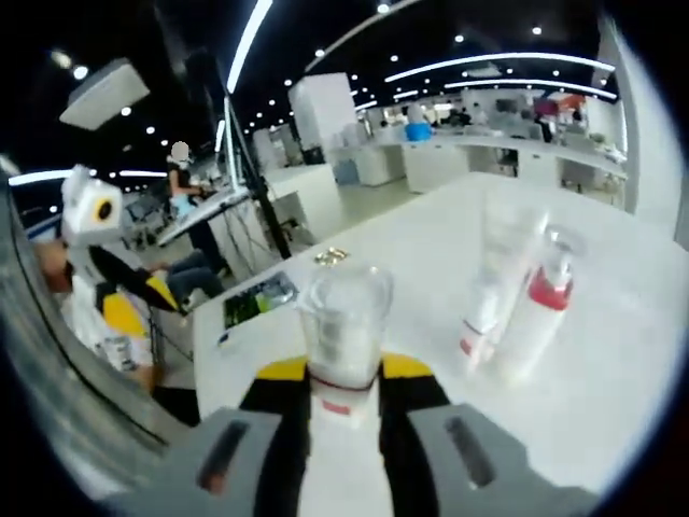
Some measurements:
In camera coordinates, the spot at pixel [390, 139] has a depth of 9.3 ft.
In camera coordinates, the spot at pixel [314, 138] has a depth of 13.0 ft.
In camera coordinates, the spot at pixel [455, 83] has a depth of 11.6 ft.
